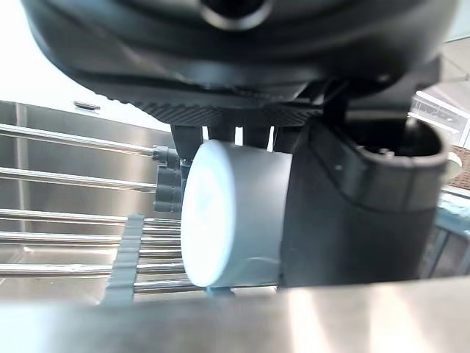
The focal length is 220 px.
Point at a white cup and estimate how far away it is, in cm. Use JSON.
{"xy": [235, 213], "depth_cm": 7.9}
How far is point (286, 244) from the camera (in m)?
0.07
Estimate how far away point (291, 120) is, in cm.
7.8
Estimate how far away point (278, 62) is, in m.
0.04
